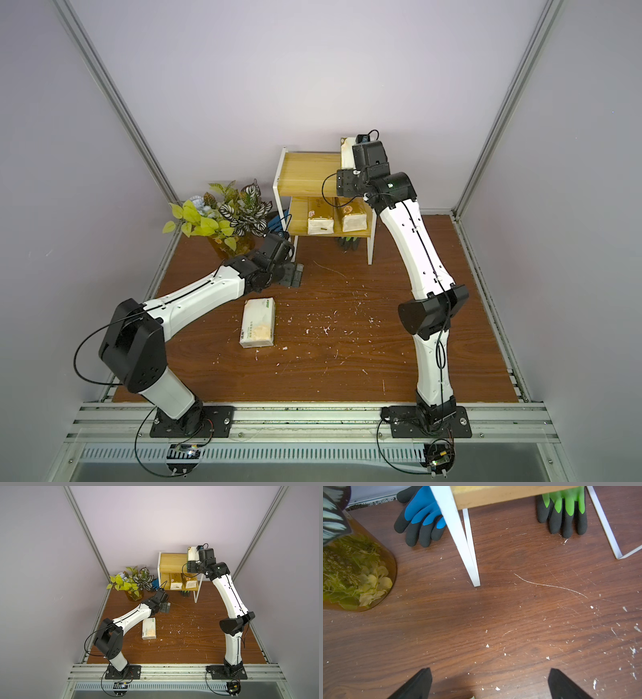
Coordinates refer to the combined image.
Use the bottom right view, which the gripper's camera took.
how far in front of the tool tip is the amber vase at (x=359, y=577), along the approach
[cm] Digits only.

12.6

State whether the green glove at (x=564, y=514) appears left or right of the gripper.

right

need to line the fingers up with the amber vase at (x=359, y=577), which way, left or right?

left

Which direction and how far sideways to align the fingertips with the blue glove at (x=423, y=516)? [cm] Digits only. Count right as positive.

-13.0

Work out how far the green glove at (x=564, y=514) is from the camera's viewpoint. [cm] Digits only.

24.9

